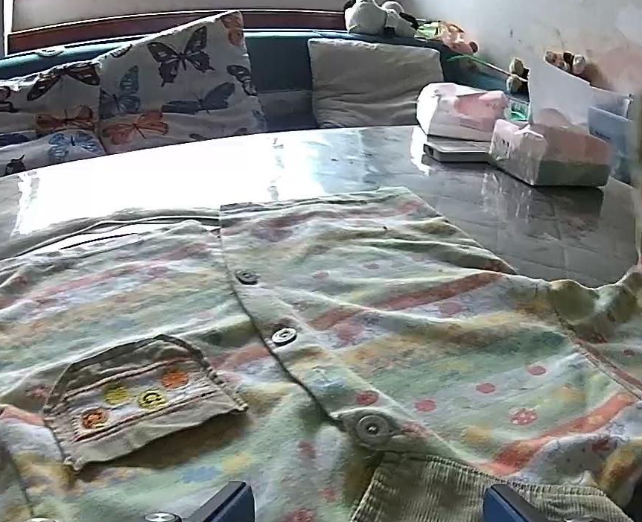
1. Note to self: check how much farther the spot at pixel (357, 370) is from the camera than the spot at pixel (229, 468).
~5.8cm
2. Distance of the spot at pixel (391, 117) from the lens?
~211.0cm
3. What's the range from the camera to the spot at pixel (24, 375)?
~24.3cm
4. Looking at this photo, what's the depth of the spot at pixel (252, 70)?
~206.0cm
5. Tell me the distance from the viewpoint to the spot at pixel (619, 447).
~19.1cm
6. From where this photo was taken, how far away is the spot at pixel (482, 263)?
~35.9cm
